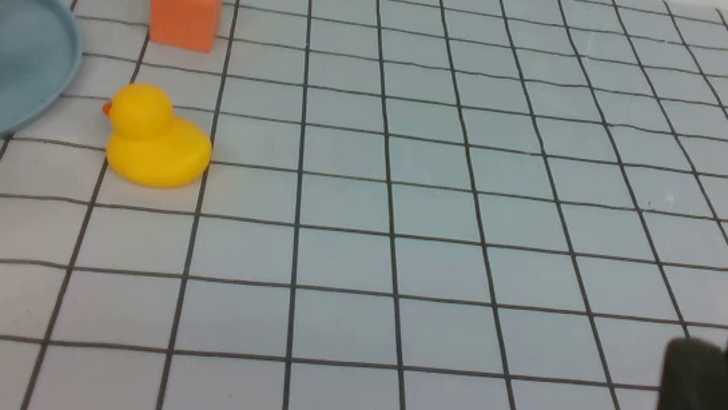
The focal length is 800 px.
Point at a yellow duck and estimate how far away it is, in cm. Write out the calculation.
Location: (155, 138)
Endpoints: (111, 103), (190, 183)
Span in the image = sqrt((190 - 111)**2 + (183 - 103)**2) = 112 px
True span ~ 4.9 cm
Distance = focal length * true span / span in the image = 800 * 4.9 / 112 = 35.0 cm
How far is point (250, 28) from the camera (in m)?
0.475
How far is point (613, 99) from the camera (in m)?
0.507
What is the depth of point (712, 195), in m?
0.457
